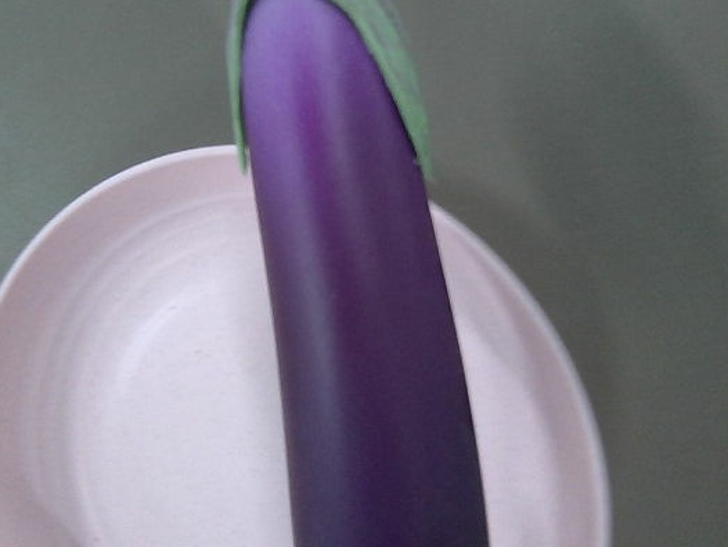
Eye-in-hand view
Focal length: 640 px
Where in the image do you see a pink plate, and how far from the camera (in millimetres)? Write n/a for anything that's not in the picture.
[111, 411], 235 millimeters
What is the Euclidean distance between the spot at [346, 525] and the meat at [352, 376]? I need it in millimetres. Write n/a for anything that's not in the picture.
n/a
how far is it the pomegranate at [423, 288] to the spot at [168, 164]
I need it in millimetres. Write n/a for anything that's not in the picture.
n/a
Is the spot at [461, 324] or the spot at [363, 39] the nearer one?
spot at [363, 39]
